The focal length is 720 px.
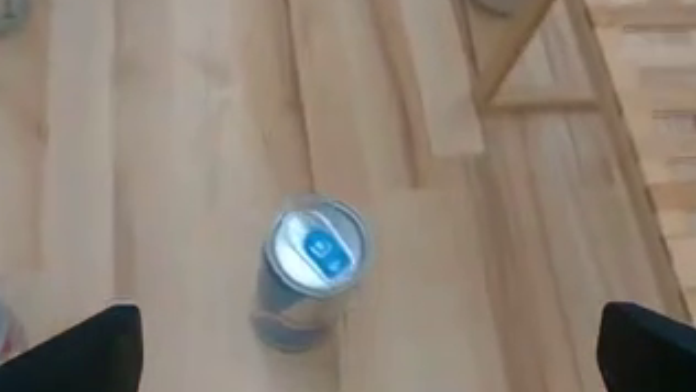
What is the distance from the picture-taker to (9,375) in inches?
3.01

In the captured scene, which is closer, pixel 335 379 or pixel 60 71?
pixel 335 379

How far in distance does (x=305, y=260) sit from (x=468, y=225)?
0.674ft

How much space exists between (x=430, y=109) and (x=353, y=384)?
221 millimetres

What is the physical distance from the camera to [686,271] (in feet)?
1.108

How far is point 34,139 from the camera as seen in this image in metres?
0.487

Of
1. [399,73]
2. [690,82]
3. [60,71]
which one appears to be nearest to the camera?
[690,82]

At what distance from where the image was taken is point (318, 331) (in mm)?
424

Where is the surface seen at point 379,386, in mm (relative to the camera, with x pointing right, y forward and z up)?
(20, 456, -122)

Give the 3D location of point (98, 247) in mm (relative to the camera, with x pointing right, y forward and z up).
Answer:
(-165, 462, -34)

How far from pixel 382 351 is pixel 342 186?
121mm

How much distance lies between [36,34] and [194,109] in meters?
0.134

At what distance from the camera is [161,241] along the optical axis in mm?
472

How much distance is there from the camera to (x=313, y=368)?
1.489ft

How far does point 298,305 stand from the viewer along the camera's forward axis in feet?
1.175

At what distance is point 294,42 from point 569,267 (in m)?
0.267

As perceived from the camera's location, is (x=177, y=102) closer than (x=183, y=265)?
No

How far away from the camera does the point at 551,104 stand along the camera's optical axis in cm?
57.3

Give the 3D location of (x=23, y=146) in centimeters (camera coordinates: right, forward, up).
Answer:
(-22.6, 48.4, 3.4)

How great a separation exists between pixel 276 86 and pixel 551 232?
0.230 meters

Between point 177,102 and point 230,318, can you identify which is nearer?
point 230,318

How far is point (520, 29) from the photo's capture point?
0.482 metres

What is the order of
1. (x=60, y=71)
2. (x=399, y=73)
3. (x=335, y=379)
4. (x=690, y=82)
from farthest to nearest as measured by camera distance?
(x=399, y=73), (x=60, y=71), (x=335, y=379), (x=690, y=82)
